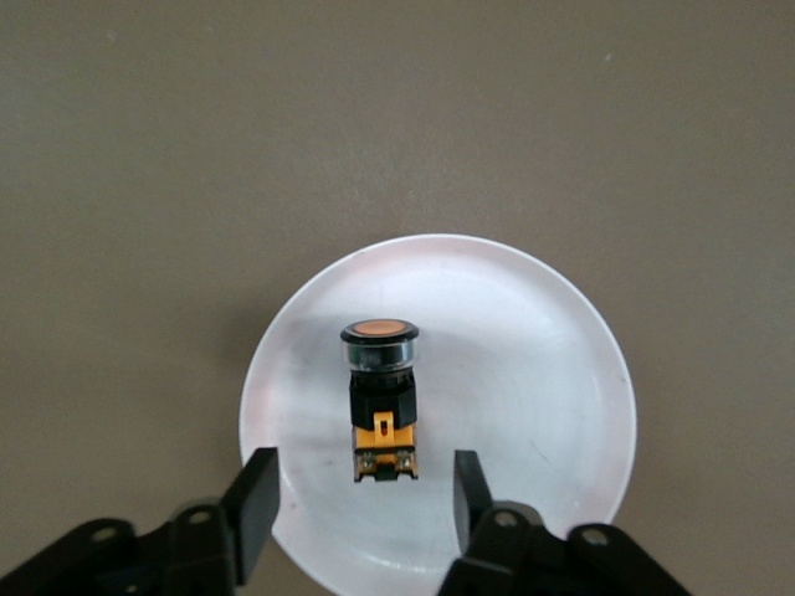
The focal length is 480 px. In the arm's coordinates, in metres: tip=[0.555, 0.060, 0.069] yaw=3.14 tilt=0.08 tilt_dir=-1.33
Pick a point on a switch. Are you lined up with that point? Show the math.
Switch: pixel (381, 396)
Where the gripper would land: (376, 435)
Gap right in the image ~ 0.003 m
Gap up in the image ~ 0.017 m
Image right, in the arm's axes = (cos(yaw), sin(yaw)) = (cos(3.14), sin(3.14)) = (-1.000, 0.002)
Image up, in the arm's axes = (-sin(yaw), cos(yaw)) = (-0.002, -1.000)
Move = gap right * image right + gap up * image up = 0.003 * (-1.000, 0.002) + 0.017 * (-0.002, -1.000) = (-0.003, -0.017) m
New position = tip + move = (0.555, 0.060) + (-0.003, -0.017) = (0.552, 0.043) m
Length of the move = sqrt((-0.003)**2 + (-0.017)**2) = 0.017 m
Lined up (within 0.02 m)? 0.017 < 0.02, so yes
